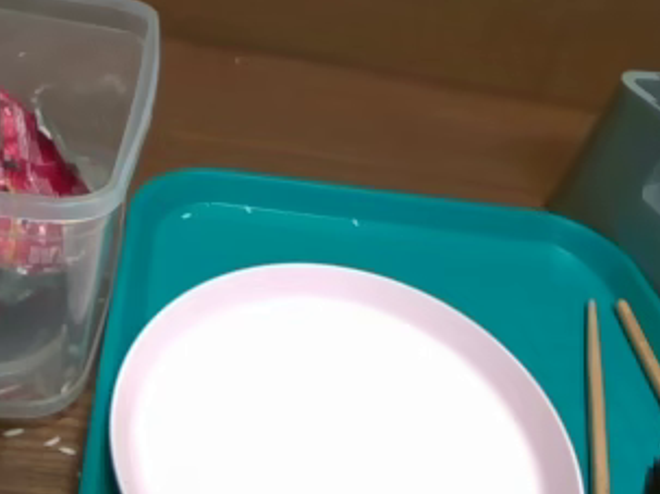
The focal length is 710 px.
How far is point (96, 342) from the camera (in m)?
0.300
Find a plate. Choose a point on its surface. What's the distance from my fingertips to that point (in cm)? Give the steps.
Where the fingertips would meet: at (300, 481), depth ≈ 9.5 cm
Plate: at (345, 458), depth ≈ 28.4 cm
Forward = object depth − fingertip depth = 28.4 − 9.5 = 18.9 cm
Right of the fingertips ≈ 1.6 cm
Down from the fingertips ≈ 5.8 cm
Distance = √(forward² + right² + down²) = √(18.9² + 1.6² + 5.8²) = 19.8 cm
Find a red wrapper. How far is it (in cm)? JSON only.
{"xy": [3, 249], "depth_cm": 22.7}
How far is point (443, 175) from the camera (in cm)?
50.8
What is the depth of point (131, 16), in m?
0.347
